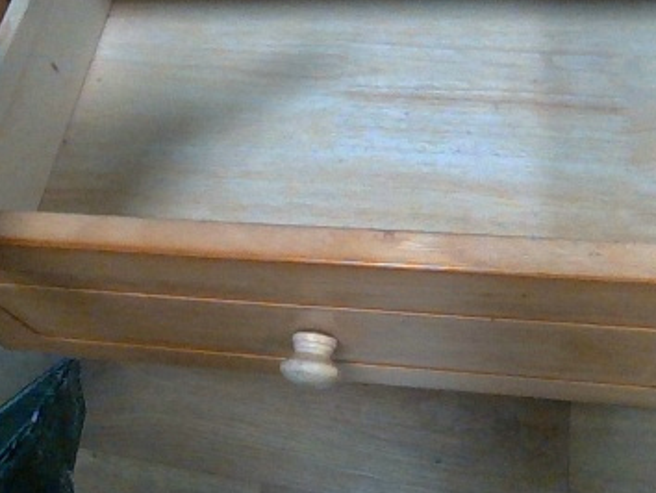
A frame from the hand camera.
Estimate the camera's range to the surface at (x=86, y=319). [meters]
0.326
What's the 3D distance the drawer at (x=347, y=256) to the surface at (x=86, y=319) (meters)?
0.146
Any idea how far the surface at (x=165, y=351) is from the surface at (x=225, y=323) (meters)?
0.066
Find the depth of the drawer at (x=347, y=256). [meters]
0.238
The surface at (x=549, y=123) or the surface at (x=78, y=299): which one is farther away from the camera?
surface at (x=549, y=123)
